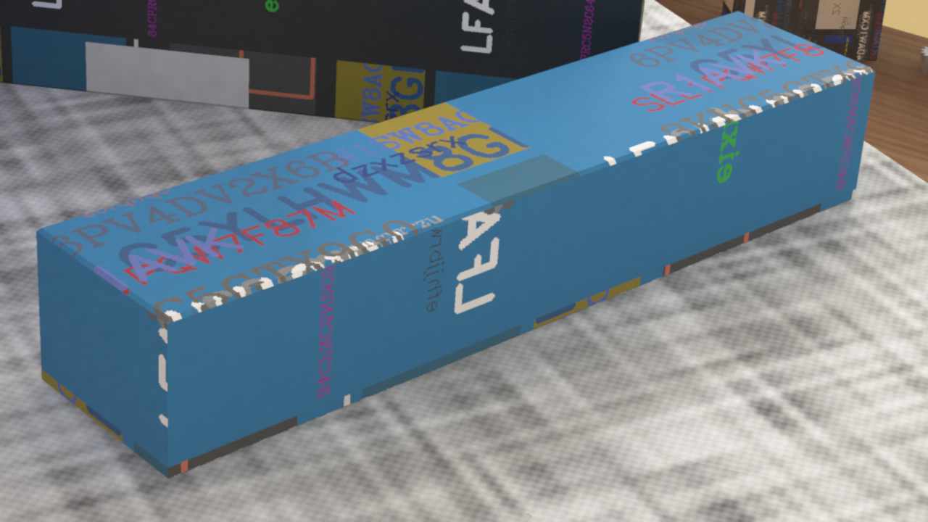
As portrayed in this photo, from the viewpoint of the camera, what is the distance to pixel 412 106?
564 mm

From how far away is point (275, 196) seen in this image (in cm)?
44.9

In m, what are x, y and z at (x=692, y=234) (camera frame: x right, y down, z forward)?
(0.053, -0.006, 0.504)

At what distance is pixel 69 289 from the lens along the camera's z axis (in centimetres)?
42.7

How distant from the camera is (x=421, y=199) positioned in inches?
17.78

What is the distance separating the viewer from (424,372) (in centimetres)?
45.8

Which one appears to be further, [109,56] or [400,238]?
[109,56]

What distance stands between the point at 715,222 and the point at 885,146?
125.6 cm

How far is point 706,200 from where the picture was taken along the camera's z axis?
19.78 inches

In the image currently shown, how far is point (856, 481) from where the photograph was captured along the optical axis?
434mm

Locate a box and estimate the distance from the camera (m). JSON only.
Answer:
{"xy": [436, 234], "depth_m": 0.444}

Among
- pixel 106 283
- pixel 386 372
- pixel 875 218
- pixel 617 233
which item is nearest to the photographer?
pixel 106 283

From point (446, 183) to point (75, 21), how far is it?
0.494ft

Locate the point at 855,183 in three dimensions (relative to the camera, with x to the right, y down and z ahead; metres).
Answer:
(0.097, -0.019, 0.542)

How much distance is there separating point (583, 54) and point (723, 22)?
36mm

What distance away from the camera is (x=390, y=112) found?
56.6 centimetres

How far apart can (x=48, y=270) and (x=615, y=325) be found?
127 mm
